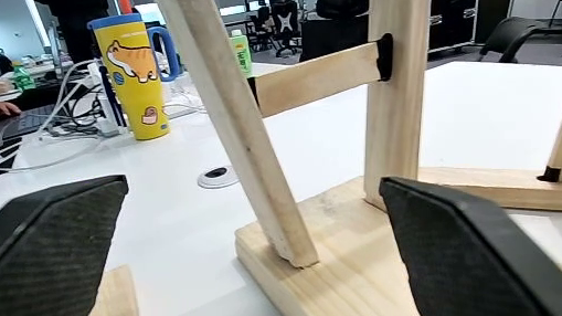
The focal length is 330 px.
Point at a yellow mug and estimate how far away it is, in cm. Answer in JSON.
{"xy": [123, 34], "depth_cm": 54.6}
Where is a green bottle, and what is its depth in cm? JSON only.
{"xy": [19, 81], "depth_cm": 125.8}
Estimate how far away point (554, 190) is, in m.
0.255
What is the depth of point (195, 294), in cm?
23.6
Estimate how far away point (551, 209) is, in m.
0.257
